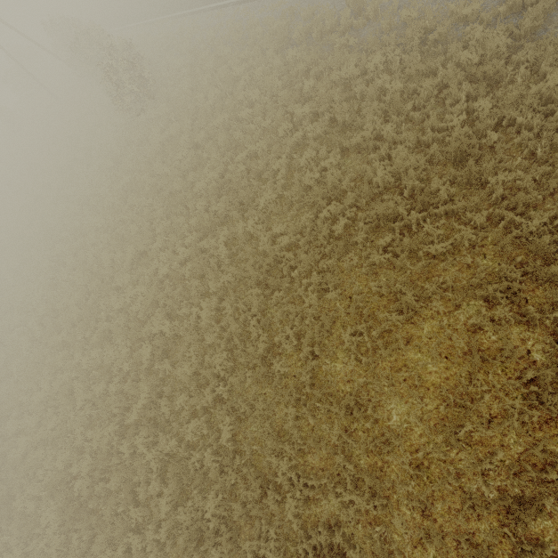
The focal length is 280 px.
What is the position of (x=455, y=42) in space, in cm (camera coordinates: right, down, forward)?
(501, -672, 808)

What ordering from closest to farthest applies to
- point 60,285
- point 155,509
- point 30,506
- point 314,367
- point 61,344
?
point 314,367 < point 155,509 < point 30,506 < point 61,344 < point 60,285

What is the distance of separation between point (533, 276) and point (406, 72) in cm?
684

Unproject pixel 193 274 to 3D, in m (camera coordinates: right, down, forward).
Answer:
(-3.09, -0.15, 10.34)

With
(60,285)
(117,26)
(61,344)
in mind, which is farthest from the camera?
(117,26)

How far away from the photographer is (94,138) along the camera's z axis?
777 inches

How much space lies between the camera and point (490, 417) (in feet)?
17.4

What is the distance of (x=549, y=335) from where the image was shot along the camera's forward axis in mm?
5165

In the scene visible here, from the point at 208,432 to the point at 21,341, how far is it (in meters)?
13.5

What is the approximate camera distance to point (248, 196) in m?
10.2

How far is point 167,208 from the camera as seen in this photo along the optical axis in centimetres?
1287

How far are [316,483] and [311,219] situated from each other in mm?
6844

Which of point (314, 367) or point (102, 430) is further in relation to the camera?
point (102, 430)

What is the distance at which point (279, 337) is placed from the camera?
25.1 feet

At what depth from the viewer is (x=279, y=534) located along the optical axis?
248 inches

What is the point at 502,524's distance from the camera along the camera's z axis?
4769 mm

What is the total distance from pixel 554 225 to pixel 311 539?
26.6 feet

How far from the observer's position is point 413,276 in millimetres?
6828

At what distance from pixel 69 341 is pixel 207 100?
514 inches

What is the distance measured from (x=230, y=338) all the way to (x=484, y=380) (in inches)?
252

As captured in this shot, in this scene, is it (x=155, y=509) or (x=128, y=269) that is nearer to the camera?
(x=155, y=509)

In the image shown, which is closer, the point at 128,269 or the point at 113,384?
the point at 113,384

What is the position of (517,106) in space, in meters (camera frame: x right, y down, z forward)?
(5.66, -4.09, 6.74)
